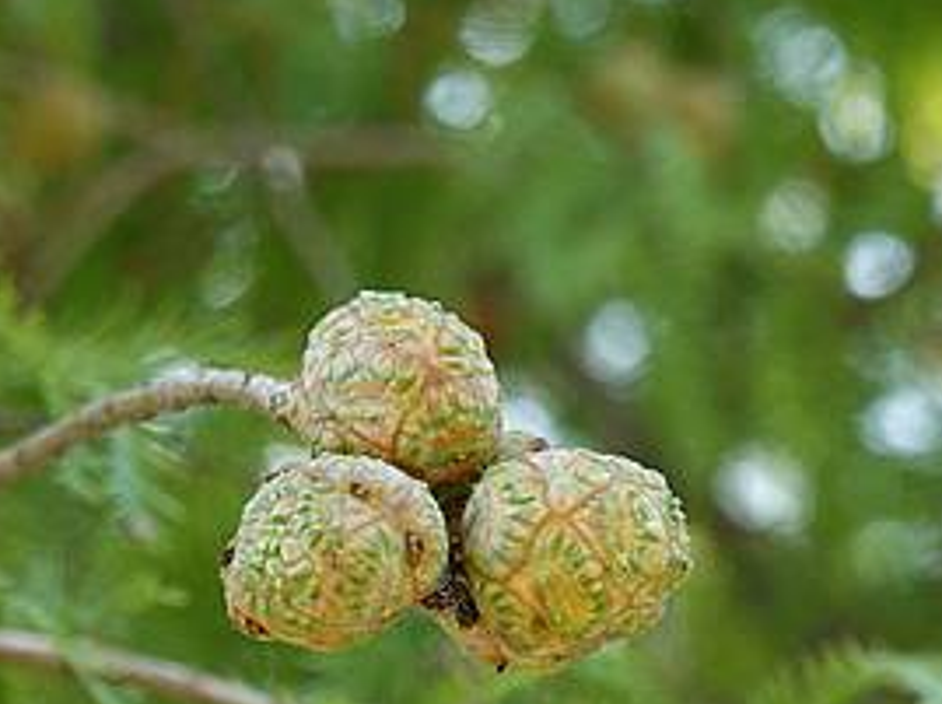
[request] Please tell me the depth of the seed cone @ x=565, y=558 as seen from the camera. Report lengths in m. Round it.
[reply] 0.42
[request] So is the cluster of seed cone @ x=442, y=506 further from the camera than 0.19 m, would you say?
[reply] yes
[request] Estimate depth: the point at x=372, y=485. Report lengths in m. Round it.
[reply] 0.43
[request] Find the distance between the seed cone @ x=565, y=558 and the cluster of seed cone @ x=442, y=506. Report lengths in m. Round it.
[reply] 0.03
